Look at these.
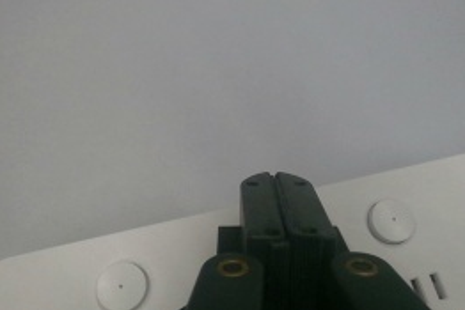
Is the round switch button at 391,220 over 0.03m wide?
no

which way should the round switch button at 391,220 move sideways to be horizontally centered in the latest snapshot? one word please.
left

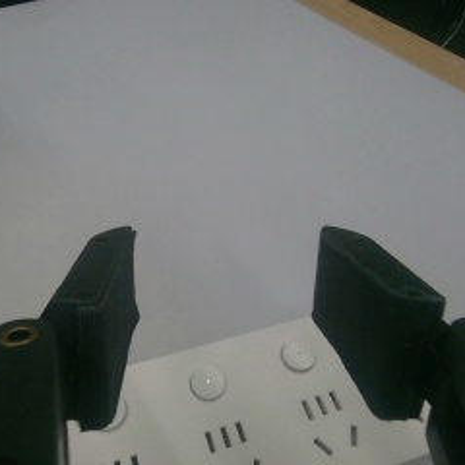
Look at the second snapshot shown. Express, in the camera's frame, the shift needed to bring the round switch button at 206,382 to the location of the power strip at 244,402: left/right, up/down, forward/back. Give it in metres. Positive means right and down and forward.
0.016, 0.007, -0.003

